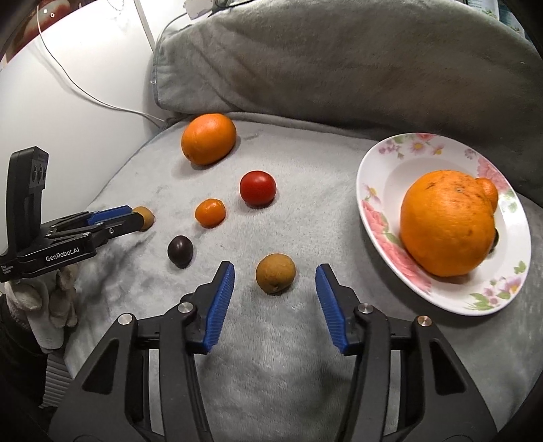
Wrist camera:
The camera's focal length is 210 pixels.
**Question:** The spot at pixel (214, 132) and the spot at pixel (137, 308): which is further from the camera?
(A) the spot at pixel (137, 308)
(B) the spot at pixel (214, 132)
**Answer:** B

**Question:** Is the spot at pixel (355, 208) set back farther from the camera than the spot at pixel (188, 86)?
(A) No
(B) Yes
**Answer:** A

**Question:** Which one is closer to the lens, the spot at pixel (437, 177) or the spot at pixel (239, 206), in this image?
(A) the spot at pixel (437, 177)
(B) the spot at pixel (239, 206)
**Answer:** A

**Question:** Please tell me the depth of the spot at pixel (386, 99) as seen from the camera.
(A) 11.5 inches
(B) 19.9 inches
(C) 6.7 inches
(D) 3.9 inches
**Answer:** C

